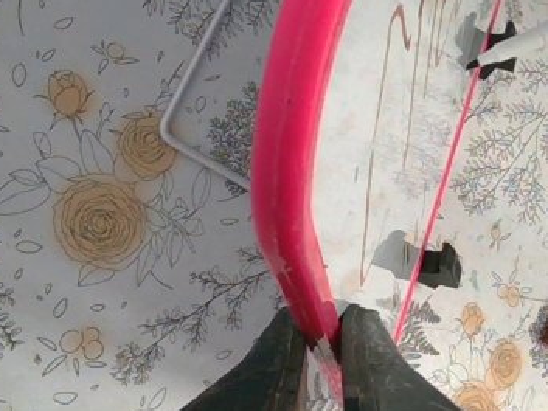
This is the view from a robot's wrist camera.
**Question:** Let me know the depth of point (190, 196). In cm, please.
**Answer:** 31.4

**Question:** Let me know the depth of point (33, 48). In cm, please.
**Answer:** 29.1

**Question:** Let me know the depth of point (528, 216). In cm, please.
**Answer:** 42.2

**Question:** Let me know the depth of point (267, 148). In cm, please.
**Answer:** 8.8

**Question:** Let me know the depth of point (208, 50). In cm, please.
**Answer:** 32.9

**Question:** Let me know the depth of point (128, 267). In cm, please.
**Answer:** 29.6

